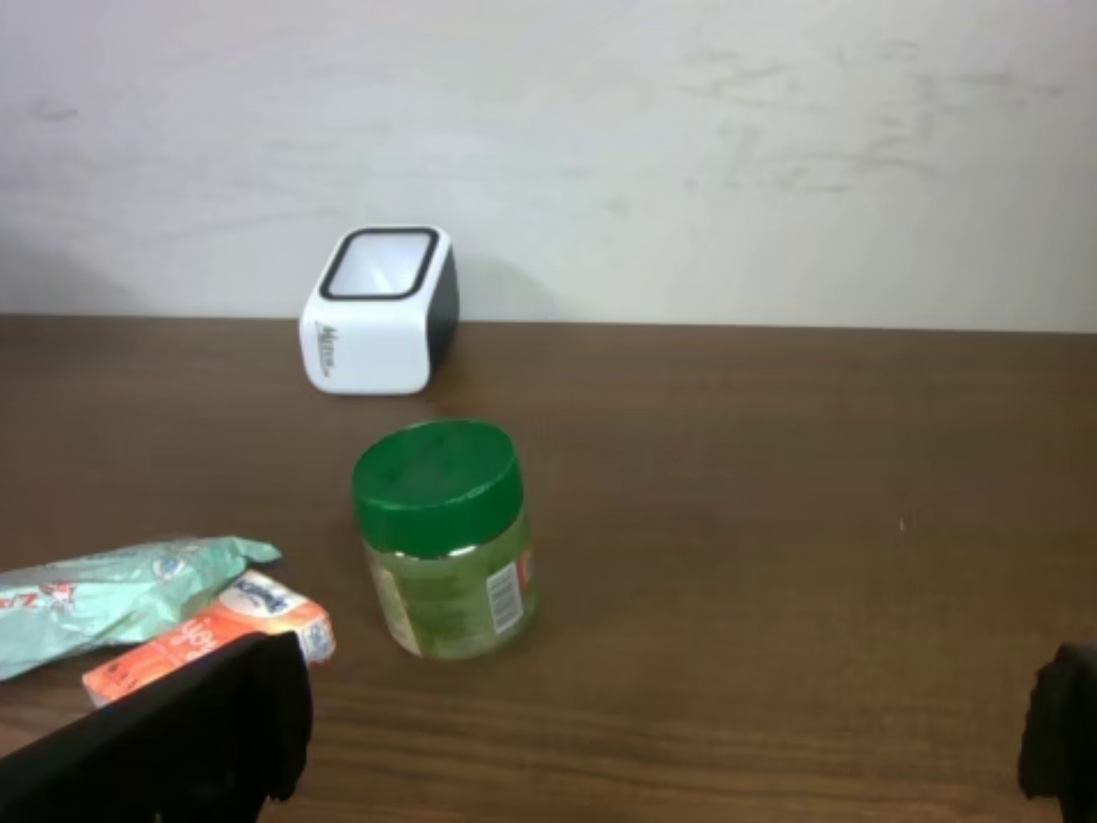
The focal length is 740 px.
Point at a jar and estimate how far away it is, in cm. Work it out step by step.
Pixel: (437, 476)
Opposite edges: (426, 425), (465, 657)
Size in the image = √((465 − 426)² + (657 − 425)²) = 235 px
Physical size ≈ 9.9 cm
Distance = focal length × physical size / size in the image = 740 × 9.9 / 235 = 31.2 cm
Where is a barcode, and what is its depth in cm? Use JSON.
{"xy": [503, 586], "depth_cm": 30.4}
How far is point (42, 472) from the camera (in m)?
0.449
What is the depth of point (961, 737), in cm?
28.0
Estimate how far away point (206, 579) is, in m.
0.316
